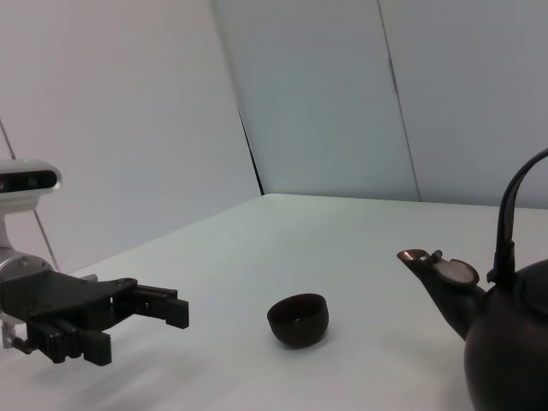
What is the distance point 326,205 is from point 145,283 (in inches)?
12.16

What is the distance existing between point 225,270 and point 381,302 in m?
0.247

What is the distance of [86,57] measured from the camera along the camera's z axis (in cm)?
80.7

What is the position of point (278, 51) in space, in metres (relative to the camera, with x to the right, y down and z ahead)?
(-0.001, -0.250, 0.840)

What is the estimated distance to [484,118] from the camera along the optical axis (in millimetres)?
607

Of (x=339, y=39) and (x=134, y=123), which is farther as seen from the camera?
(x=134, y=123)

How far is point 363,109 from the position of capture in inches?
29.46

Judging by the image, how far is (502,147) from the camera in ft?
1.982

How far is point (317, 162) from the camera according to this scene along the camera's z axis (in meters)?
0.870

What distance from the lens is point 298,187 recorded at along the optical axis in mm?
936

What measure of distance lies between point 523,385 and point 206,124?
78.7 cm

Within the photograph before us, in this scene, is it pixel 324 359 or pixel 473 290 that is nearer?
pixel 473 290

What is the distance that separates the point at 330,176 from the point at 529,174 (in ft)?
1.089

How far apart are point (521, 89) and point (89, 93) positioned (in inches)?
24.12

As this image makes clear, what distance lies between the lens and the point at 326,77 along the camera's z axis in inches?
30.72

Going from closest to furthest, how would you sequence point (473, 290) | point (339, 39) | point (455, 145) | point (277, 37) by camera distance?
point (473, 290) < point (455, 145) < point (339, 39) < point (277, 37)

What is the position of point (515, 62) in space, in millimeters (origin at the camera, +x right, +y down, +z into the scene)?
(249, -152, 553)

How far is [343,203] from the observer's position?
2.694ft

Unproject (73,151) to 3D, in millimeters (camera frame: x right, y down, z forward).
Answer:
(-319, -86, 808)

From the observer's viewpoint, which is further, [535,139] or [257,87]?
[257,87]

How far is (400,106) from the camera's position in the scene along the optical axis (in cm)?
69.6

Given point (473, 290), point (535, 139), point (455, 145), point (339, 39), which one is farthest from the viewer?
point (339, 39)

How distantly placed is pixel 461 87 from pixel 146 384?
469 mm
